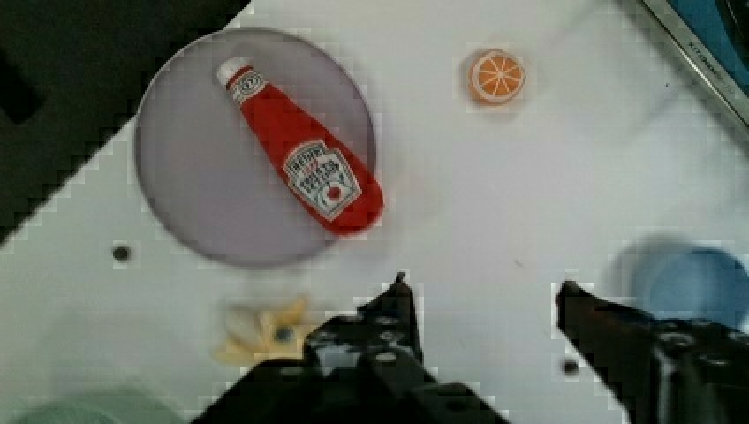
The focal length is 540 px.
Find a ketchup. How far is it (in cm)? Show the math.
Position in the image: (306, 149)
Edge pixels: (218, 69), (371, 223)
Size in the image = sqrt((371 - 218)^2 + (223 - 69)^2) = 217 px
Actual size: about 20.5 cm
Depth = focal length * actual size / size in the image = 540 * 20.5 / 217 = 51.0 cm
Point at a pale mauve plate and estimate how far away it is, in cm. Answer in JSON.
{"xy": [193, 177], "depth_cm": 53.3}
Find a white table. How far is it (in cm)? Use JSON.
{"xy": [495, 177], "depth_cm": 55.3}
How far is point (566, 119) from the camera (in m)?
0.56
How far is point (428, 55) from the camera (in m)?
0.54
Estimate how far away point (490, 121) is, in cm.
55.2
